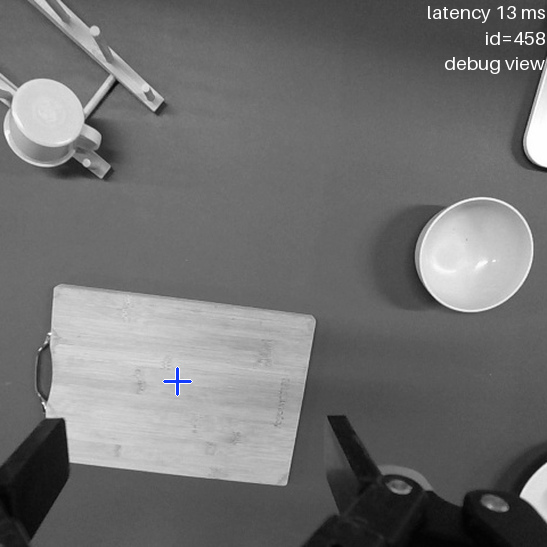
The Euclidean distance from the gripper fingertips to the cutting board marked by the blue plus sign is 16.4 inches.
